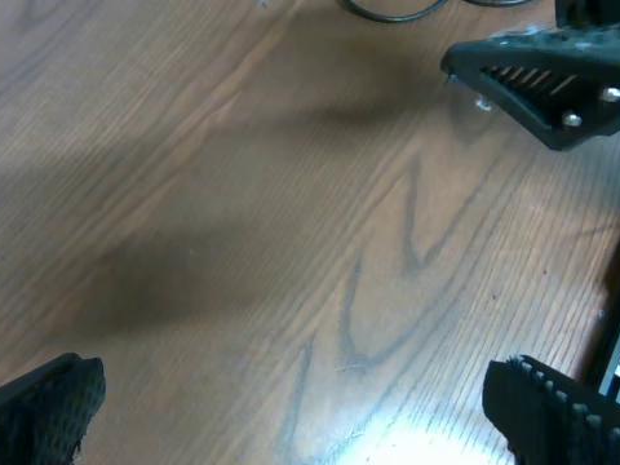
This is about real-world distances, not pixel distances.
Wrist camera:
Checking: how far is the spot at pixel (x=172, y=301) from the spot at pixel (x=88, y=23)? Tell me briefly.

Somewhere around 32.3 cm.

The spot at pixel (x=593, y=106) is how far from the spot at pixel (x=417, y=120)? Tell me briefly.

Approximately 24.4 cm.

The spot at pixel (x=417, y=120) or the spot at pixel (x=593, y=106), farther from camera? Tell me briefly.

The spot at pixel (x=417, y=120) is deeper.

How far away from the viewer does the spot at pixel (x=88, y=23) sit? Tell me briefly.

I'd estimate 44.3 cm.

